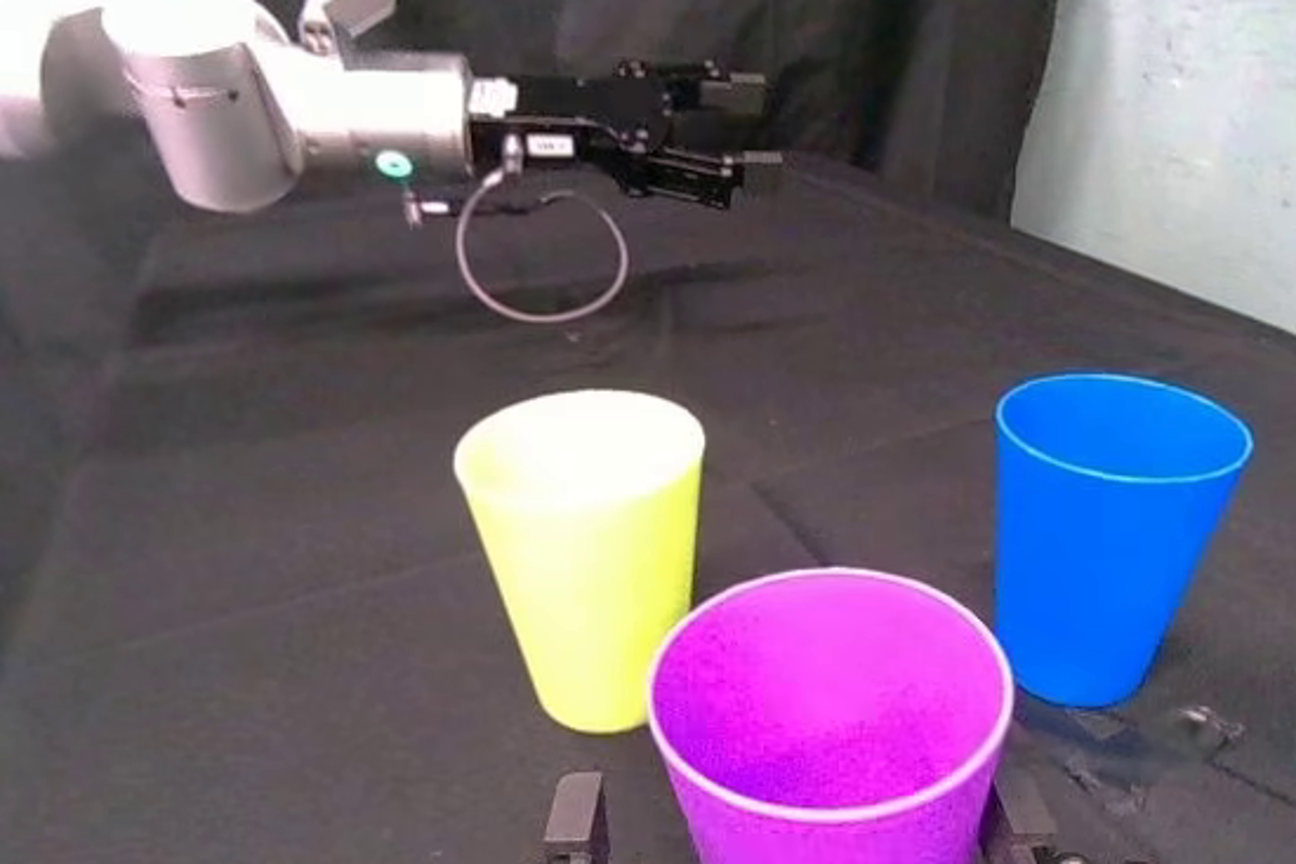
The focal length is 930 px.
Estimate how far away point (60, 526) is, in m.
0.366
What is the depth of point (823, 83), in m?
0.903
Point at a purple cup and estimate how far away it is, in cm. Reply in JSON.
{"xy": [832, 780], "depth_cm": 19.1}
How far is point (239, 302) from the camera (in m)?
0.583
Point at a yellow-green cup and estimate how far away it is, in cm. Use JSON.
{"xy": [587, 547], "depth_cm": 21.7}
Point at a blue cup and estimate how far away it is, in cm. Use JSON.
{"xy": [1115, 533], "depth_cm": 22.6}
